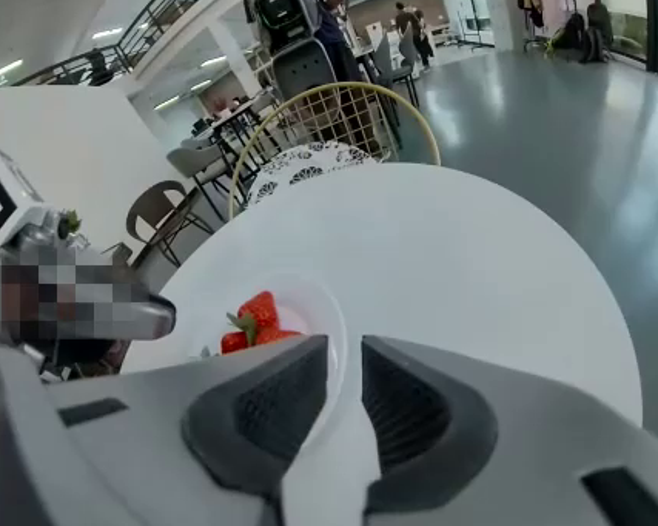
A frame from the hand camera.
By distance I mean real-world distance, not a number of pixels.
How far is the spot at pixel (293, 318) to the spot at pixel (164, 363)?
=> 15.8 cm
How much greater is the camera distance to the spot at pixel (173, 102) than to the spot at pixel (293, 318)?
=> 344.6 cm
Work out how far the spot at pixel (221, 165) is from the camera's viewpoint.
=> 180.0 cm
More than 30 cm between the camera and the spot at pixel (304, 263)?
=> No
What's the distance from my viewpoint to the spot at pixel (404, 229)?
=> 18.5 cm
